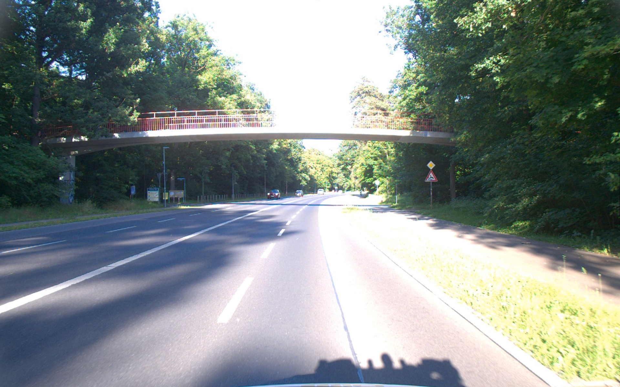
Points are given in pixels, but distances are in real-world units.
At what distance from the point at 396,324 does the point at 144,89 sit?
137 ft

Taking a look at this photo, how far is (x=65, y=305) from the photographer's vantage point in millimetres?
6933

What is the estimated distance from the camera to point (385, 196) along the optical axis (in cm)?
6875

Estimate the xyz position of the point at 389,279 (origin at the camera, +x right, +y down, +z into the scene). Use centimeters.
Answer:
(133, 150, 926)

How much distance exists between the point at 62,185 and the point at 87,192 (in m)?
9.33

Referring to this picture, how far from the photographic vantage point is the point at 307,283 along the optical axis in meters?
8.69

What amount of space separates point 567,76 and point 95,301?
35.7 ft

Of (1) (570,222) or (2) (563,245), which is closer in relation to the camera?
(2) (563,245)

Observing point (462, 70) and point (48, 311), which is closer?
point (48, 311)

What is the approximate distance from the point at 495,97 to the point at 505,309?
19.4m

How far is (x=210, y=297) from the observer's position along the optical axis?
24.7 feet

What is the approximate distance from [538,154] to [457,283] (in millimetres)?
12404

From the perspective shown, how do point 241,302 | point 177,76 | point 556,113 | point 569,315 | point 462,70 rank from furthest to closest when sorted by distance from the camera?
point 177,76 → point 462,70 → point 556,113 → point 241,302 → point 569,315

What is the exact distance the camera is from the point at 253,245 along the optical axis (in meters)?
14.5

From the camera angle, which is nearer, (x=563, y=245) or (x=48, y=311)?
(x=48, y=311)

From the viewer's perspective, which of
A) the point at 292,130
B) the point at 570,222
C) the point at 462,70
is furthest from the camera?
the point at 292,130

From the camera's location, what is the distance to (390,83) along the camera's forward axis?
49480mm

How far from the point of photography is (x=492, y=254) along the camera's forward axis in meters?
12.7

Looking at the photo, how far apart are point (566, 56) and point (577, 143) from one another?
6437mm

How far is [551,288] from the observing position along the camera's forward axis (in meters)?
7.35

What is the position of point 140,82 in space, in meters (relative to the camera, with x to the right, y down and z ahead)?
(-15.24, -9.01, 45.59)

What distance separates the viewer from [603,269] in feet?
33.5

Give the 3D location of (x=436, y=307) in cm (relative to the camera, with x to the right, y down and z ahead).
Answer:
(167, 153, 716)
